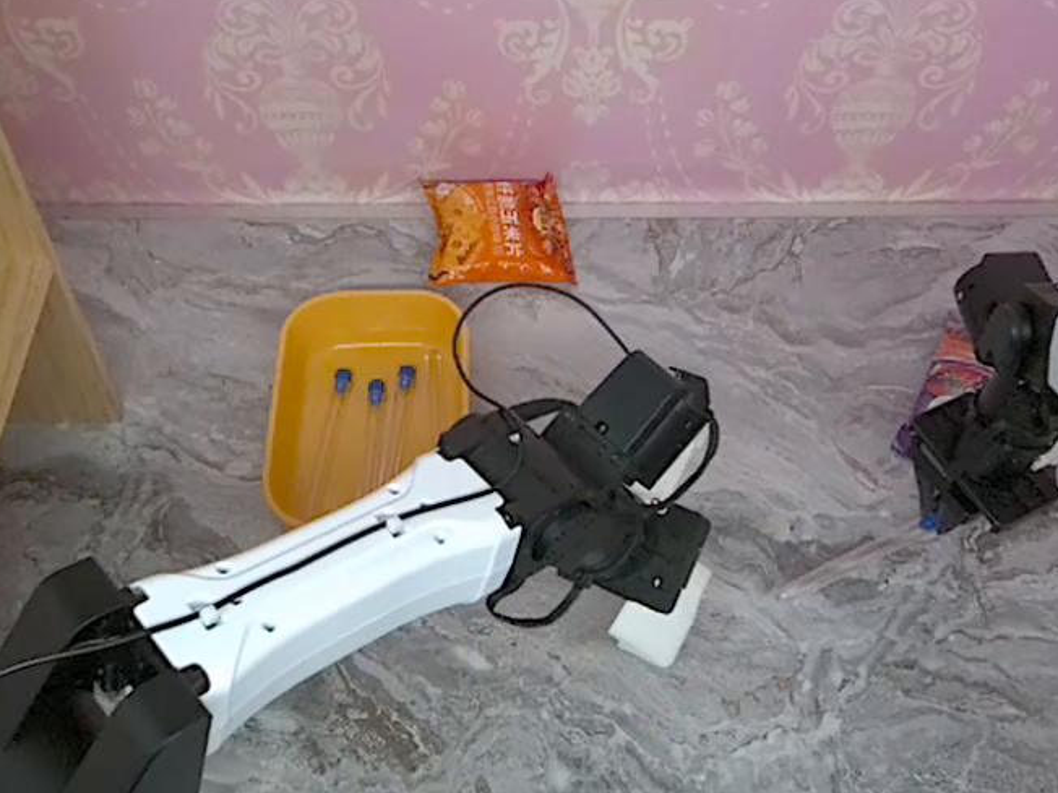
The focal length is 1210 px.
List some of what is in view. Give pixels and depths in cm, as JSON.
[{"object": "orange snack bag", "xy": [511, 229], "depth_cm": 116.6}]
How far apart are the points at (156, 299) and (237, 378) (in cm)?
13.4
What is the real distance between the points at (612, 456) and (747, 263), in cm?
58.4
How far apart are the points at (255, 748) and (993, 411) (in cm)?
58.3
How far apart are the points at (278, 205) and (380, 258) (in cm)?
14.3
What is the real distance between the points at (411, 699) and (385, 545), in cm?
41.2
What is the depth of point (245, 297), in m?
1.163
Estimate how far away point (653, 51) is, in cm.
111.5
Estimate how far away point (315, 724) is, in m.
0.900
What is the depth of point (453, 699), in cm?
90.9
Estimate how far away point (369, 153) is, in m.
1.201
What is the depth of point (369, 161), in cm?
121.3
